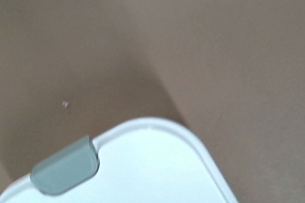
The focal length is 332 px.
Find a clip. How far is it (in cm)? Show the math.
Pixel: (64, 165)
Endpoints: (35, 187), (96, 152)
Apparent size = sqrt((96 - 35)^2 + (187 - 152)^2) = 70 px
Actual size: about 6.6 cm
Distance = focal length * actual size / apparent size = 332 * 6.6 / 70 = 31.3 cm
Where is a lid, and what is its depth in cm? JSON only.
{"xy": [144, 180], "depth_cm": 29.8}
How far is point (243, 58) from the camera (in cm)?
42.8
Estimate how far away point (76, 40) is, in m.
0.437
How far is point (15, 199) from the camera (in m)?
0.306
